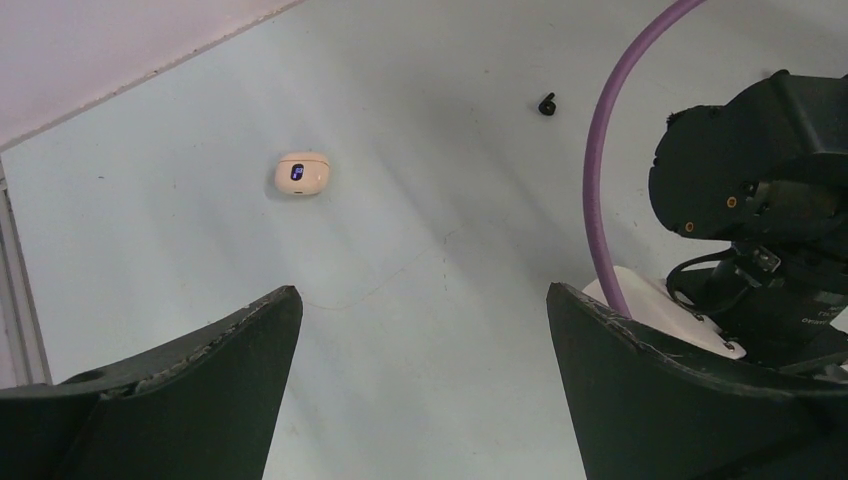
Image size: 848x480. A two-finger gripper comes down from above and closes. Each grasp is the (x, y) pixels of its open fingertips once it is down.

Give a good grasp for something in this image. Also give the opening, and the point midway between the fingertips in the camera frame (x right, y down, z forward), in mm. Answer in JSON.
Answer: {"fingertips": [[272, 180], [340, 177]], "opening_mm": 72, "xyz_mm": [-124, -63, 441]}

